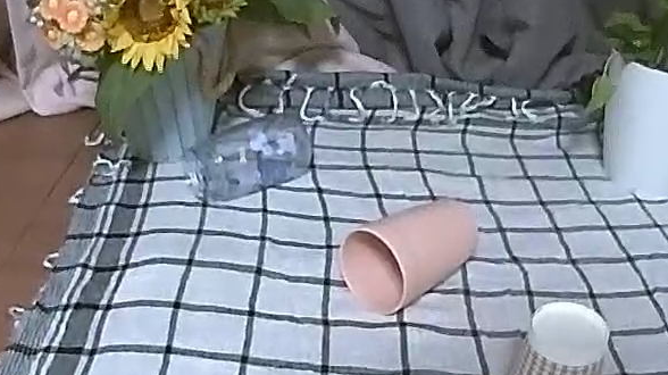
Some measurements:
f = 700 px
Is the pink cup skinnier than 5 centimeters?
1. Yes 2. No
2
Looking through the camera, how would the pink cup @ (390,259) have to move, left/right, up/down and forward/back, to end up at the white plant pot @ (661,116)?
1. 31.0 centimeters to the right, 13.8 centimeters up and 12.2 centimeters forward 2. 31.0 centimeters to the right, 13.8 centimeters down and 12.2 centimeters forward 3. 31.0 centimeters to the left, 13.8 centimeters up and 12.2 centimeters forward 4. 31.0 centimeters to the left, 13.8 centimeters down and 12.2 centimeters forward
1
